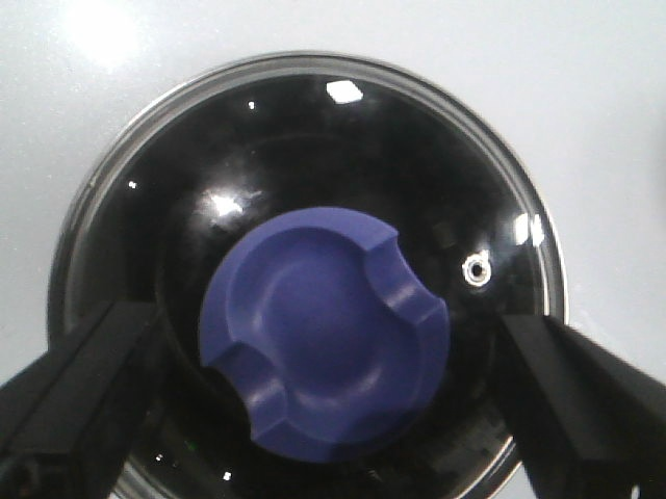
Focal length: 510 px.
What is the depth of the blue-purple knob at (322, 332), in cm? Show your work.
Real span ~ 6.2 cm
Endpoints: (253, 229), (394, 439)
Span in pixels = sqrt((394 - 253)**2 + (439 - 229)**2) = 253 px
Depth = focal length * real span / span in pixels = 510 * 6.2 / 253 = 12.5 cm
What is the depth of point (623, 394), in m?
0.075
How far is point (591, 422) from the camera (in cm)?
7.6
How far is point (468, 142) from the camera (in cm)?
18.0
